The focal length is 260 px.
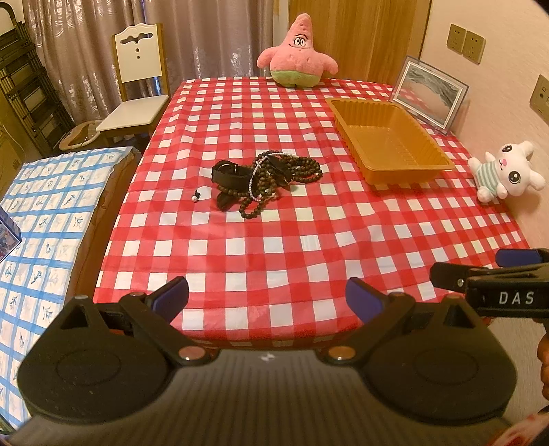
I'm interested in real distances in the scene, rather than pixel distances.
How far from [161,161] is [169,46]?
4.512 ft

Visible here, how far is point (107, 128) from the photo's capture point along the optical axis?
1240 millimetres

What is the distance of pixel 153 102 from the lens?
4.578 ft

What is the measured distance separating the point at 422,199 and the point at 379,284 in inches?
8.69

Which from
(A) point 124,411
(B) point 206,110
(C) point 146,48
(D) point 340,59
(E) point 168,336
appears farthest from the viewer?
(C) point 146,48

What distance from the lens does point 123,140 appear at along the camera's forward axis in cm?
157.2

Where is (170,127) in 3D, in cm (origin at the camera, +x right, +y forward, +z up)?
(-23.4, 56.0, 21.8)

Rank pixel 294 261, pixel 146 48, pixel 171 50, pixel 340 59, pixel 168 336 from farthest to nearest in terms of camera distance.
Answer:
pixel 171 50
pixel 146 48
pixel 340 59
pixel 294 261
pixel 168 336

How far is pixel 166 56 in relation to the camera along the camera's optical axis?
1.358m

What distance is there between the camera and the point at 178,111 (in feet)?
1.992

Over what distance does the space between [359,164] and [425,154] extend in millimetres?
170

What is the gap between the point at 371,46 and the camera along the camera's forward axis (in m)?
0.683

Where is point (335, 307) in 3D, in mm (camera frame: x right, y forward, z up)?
(85, 299, -114)

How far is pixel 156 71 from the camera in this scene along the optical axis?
1.341 m

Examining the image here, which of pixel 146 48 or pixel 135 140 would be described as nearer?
pixel 146 48

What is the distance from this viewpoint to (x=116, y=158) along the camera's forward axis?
92.2cm

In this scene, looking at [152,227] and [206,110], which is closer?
[152,227]

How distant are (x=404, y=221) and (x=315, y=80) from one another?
52.4 centimetres

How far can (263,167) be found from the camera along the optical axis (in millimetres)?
416

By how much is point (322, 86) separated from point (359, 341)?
825 mm

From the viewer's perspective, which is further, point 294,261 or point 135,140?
point 135,140

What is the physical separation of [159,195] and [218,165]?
11.8cm

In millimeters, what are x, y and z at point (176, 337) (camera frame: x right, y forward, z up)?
(-26, 65, -35)
